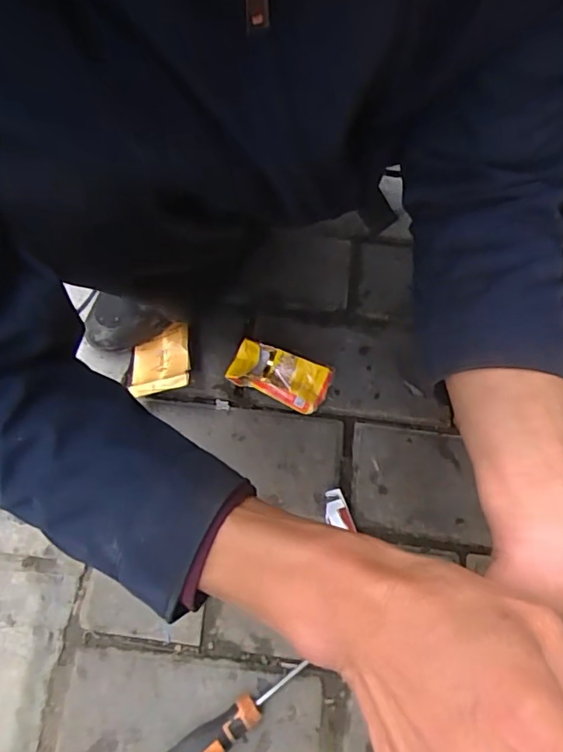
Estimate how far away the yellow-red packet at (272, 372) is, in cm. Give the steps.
Opposite edges: (233, 358), (326, 395)
True size ≈ 11.5 cm
Size in pixels = √((326 − 233)² + (395 − 358)²) = 100 px
Focal length ≈ 550 px
Depth = focal length × true size / size in pixels = 550 × 11.5 / 100 = 63.2 cm
